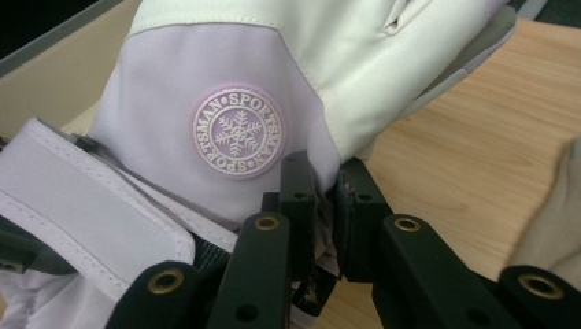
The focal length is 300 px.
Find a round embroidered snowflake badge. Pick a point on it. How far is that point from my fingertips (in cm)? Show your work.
Where the fingertips would meet: pixel (313, 187), depth ≈ 11.2 cm
Round embroidered snowflake badge: pixel (236, 125), depth ≈ 9.1 cm
Forward = object depth - fingertip depth = 9.1 - 11.2 = -2.1 cm
Right of the fingertips ≈ -2.5 cm
Down from the fingertips ≈ -2.0 cm
Total distance = √(forward² + right² + down²) = √((-2.1)² + (-2.5)² + (-2.0)²) = 3.8 cm
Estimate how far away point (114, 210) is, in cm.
9.2
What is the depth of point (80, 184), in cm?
9.3
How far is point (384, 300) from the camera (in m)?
0.073
